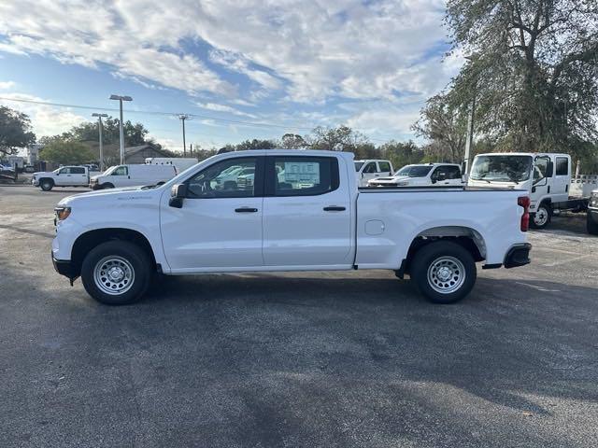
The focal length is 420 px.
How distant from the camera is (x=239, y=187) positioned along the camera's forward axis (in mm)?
5191

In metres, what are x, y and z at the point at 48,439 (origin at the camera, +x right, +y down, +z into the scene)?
(-1.65, 1.42, 2.77)

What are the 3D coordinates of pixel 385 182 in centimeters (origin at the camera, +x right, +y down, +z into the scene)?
(346, -167, 1684)

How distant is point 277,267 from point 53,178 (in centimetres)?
3136

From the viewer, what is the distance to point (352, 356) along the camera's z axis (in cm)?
399

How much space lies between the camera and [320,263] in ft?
17.4

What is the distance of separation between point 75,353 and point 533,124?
18.0 meters

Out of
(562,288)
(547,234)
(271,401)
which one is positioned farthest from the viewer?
(547,234)

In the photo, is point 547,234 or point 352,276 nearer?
point 352,276

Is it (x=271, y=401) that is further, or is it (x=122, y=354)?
(x=122, y=354)

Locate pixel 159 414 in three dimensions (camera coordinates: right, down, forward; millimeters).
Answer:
(-1012, 1384, 3045)

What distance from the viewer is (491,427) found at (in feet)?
9.59

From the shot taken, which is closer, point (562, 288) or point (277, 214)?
point (277, 214)

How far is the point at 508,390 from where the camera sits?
134 inches

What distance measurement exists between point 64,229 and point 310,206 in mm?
2996

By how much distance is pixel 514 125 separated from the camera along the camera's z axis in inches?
683

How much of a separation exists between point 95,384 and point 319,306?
2.73m

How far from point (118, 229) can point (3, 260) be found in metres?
4.23

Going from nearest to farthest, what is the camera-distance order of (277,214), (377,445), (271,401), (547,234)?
(377,445), (271,401), (277,214), (547,234)

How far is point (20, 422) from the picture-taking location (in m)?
2.93

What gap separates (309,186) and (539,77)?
15.2 m

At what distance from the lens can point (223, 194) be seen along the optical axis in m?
5.16

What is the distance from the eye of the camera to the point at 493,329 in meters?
4.68
